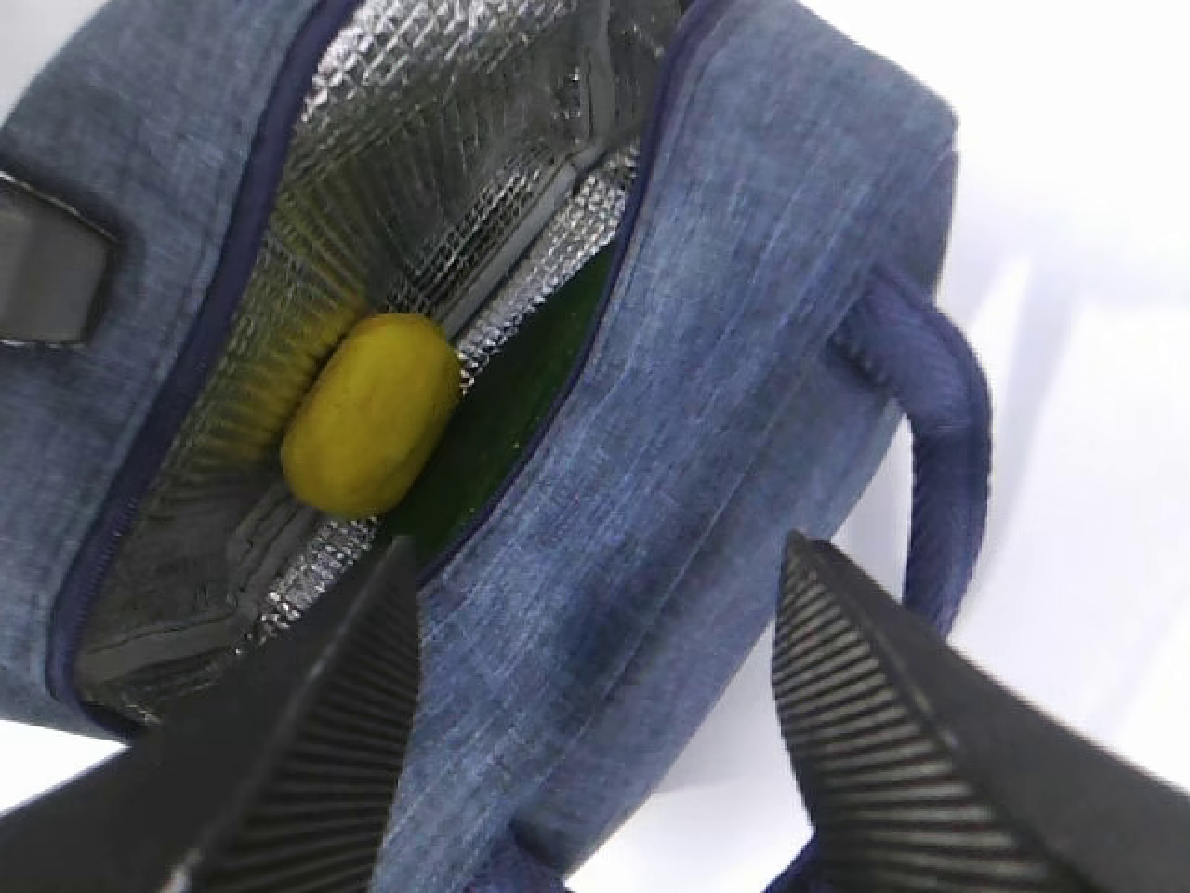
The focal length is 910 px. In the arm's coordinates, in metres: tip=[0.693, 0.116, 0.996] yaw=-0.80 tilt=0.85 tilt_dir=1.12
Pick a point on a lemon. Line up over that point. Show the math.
Lemon: pixel (369, 423)
Where the gripper would land: (798, 689)
Gap right in the image ≈ -0.100 m
Gap up in the image ≈ 0.071 m
Image right, in the arm's axes = (cos(yaw), sin(yaw)) = (cos(-0.80), sin(-0.80)) = (0.697, -0.717)
Image up, in the arm's axes = (-sin(yaw), cos(yaw)) = (0.717, 0.697)
Move = gap right × image right + gap up × image up = -0.100 × (0.697, -0.717) + 0.071 × (0.717, 0.697) = (-0.019, 0.121) m
Target = tip + move = (0.693, 0.116) + (-0.019, 0.121) = (0.674, 0.237) m
Length of the move = √((-0.019)² + 0.121²) = 0.122 m
Lined up to begin with (within 0.02 m)? 0.122 ≥ 0.02, so no
